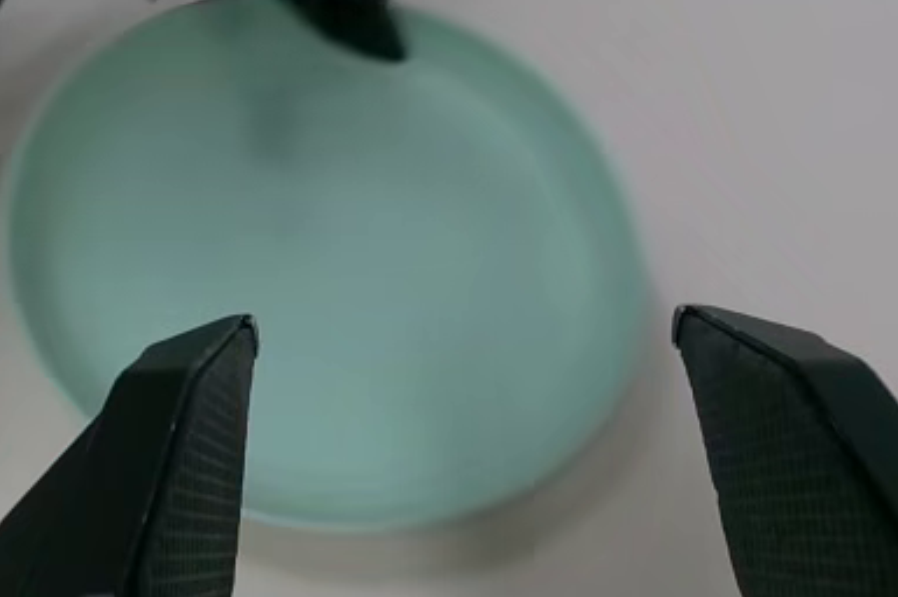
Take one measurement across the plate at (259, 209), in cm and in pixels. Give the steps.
Actual span: about 19.7 cm
Endpoints: (64, 86), (599, 425)
Apparent span = sqrt((599 - 64)^2 + (425 - 86)^2) = 633 px
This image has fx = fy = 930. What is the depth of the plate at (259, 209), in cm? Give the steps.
Depth = focal length * actual span / apparent span = 930 * 19.7 / 633 = 28.9 cm
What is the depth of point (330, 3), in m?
0.307
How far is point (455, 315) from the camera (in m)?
0.278
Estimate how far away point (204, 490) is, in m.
0.078
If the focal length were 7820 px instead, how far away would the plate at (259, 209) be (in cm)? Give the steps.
Depth = focal length * actual span / apparent span = 7820 * 19.7 / 633 = 243.4 cm
